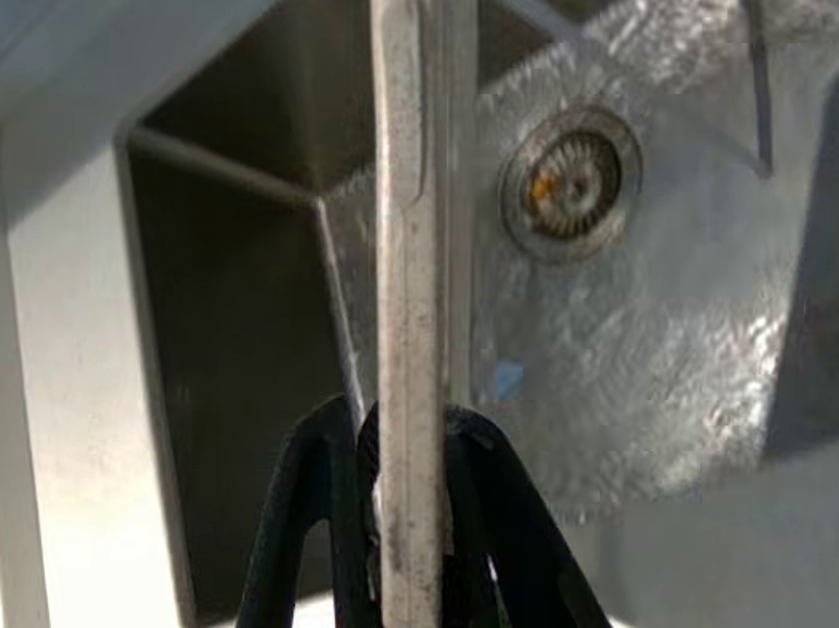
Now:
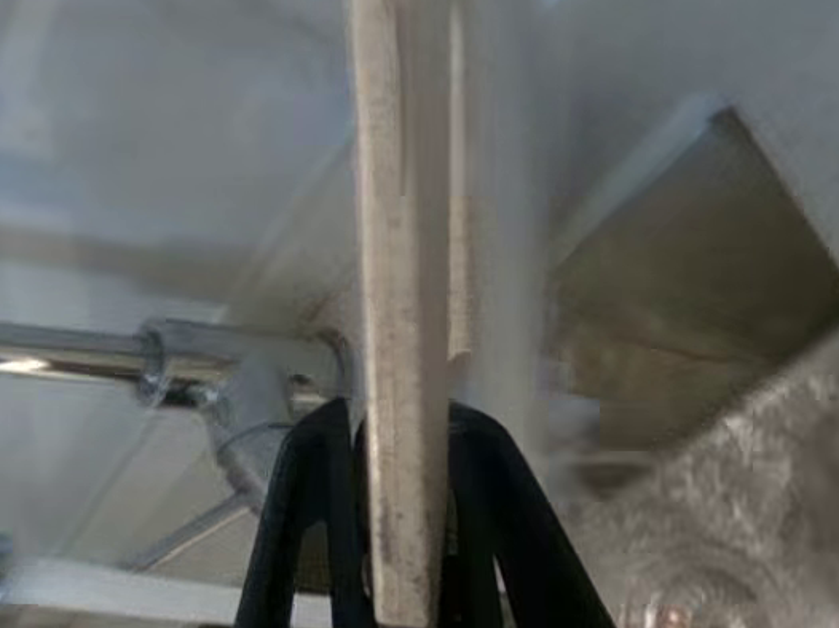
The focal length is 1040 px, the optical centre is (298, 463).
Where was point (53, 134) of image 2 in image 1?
out of view
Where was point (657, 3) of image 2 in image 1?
out of view
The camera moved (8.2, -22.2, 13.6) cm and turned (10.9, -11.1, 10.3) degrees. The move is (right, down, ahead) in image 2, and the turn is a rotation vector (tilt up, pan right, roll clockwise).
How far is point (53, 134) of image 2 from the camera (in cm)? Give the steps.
Same point in image 1: out of view, so can't triangulate
Depth by eye ≈ 46.3 cm
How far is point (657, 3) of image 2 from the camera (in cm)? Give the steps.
Same point in image 1: out of view, so can't triangulate
Depth by eye ≈ 43.6 cm
